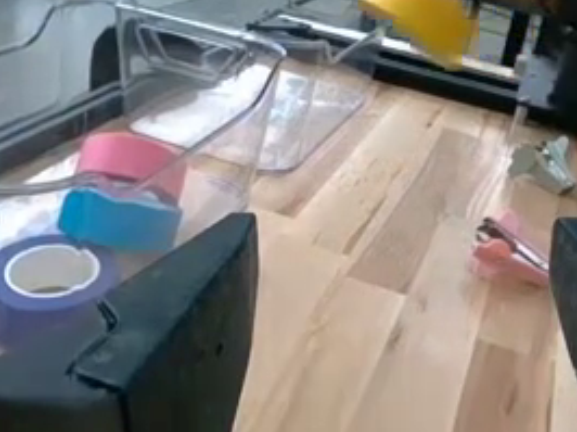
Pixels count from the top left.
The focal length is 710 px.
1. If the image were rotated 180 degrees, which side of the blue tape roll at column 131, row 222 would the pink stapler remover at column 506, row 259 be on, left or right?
Left.
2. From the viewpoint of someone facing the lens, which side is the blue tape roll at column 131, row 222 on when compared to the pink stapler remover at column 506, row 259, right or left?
Right.
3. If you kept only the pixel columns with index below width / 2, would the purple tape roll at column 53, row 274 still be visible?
Yes.
